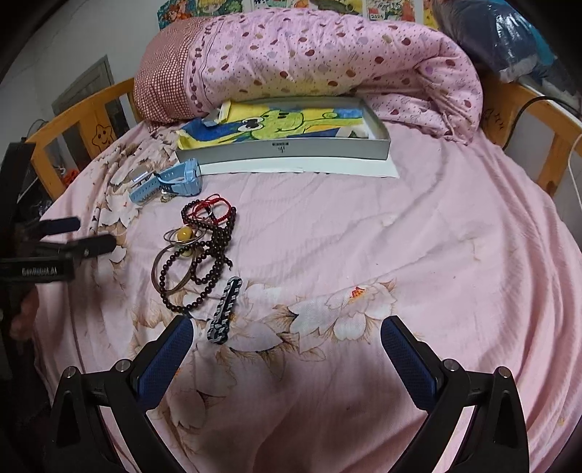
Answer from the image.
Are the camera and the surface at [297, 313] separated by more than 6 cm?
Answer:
Yes
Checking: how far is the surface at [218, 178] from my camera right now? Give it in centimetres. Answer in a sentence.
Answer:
The distance from the camera to the surface at [218, 178] is 29.8 cm.
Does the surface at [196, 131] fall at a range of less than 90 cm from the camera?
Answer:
Yes
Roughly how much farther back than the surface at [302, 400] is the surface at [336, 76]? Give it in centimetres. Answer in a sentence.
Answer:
Seen from the camera, the surface at [336, 76] lies further off than the surface at [302, 400] by about 21.5 cm.
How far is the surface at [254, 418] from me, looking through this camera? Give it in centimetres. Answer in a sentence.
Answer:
The surface at [254, 418] appears at a camera distance of 11.5 cm.
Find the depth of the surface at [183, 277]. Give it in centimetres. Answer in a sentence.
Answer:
From the lens, the surface at [183, 277] is about 19.3 cm away.
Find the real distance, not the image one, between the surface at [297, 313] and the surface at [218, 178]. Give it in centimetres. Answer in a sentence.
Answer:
The real-world distance between the surface at [297, 313] and the surface at [218, 178] is approximately 23.4 cm.
